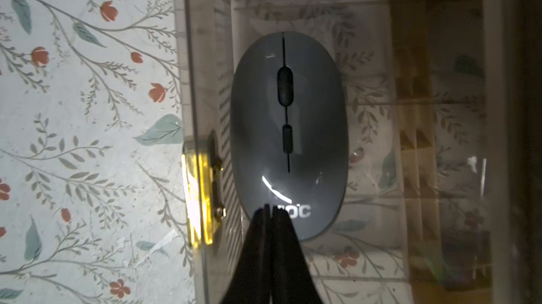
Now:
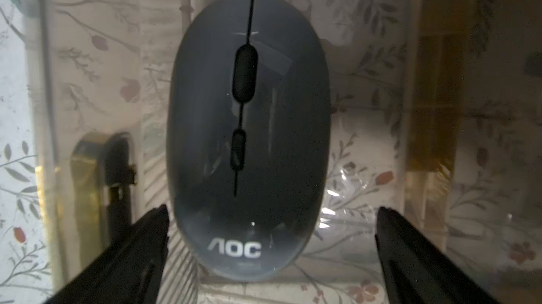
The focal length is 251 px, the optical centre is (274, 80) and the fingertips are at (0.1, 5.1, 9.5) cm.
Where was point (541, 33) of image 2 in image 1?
[465, 41]
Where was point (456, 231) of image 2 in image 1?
[445, 193]
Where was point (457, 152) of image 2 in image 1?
[434, 132]
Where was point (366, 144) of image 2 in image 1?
[361, 131]
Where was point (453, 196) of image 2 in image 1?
[436, 167]
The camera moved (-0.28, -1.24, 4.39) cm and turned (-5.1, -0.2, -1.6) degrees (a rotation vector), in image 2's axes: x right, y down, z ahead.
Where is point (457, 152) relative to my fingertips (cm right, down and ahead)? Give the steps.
Match in image 1: (434, 132)
Lens distortion: small
Corrected for the turn = (434, 132) rotated by (5.1, 0.2, 1.6) degrees = (432, 114)
Disparity in y = 114 − 152 = -38 px
Pixels from centre = 114 − 80 = 34 px
Depth = (focal length × move down − pixels from centre × move ahead) ÷ disparity = (251 × (-1.24) − 34 × 4.39) ÷ (-38) = (-311.24 − 149.26) ÷ (-38) = -460.5 ÷ (-38) = 12.1 cm
Right of the camera ≈ 8.8 cm
Down from the camera ≈ 3.2 cm
Offset = (right, down, depth) − fingertips = (8.8, 3.2, 12.1) − (0.1, 5.1, 9.5) = (8.7, -1.9, 2.6) cm
Between the fingers? no
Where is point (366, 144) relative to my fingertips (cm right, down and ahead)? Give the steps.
Match in image 1: (361, 131)
Lens distortion: small
Corrected for the turn = (361, 131) rotated by (5.1, 0.2, 1.6) degrees = (360, 111)
Disparity in y = 111 − 144 = -33 px
Pixels from centre = 111 − 80 = 31 px
Depth = (focal length × move down − pixels from centre × move ahead) ÷ disparity = (251 × (-1.24) − 31 × 4.39) ÷ (-33) = (-311.24 − 136.09) ÷ (-33) = -447.33 ÷ (-33) = 13.6 cm
Right of the camera ≈ 4.9 cm
Down from the camera ≈ 3.2 cm
Offset = (right, down, depth) − fingertips = (4.9, 3.2, 13.6) − (0.1, 5.1, 9.5) = (4.8, -1.9, 4.1) cm
Between the fingers? no
